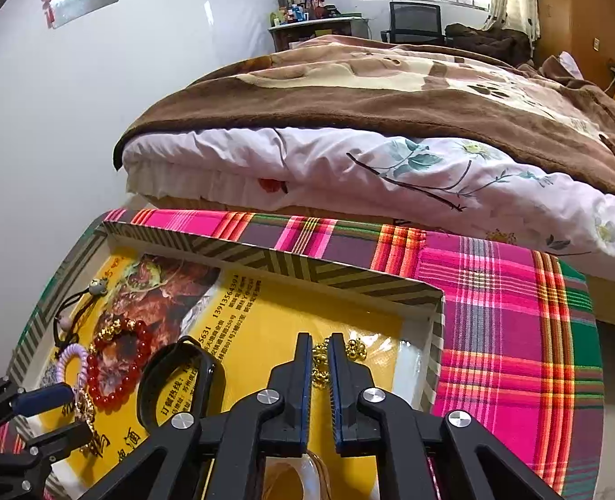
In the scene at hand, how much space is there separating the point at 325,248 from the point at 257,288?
0.192 feet

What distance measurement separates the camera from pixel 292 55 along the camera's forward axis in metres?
0.808

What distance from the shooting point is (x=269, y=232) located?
8.97 inches

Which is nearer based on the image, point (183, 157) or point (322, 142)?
point (322, 142)

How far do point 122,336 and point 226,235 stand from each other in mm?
126

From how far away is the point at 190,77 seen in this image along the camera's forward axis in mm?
1367

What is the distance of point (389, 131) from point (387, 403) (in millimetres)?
458

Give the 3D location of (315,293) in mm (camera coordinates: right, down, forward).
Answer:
(5, 27, 171)

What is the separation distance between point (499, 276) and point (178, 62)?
183.0cm

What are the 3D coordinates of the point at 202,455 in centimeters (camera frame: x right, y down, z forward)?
(-3.0, 5.6, 5.7)

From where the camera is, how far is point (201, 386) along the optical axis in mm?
124

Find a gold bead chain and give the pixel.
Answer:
[355,350]

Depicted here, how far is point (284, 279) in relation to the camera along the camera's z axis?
176 mm

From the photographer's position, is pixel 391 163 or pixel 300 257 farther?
pixel 391 163

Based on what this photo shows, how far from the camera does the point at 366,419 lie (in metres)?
0.069

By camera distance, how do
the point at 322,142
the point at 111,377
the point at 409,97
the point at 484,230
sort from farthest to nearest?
the point at 409,97
the point at 322,142
the point at 484,230
the point at 111,377

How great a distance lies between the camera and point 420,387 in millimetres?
117

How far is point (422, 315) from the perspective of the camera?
0.141 meters
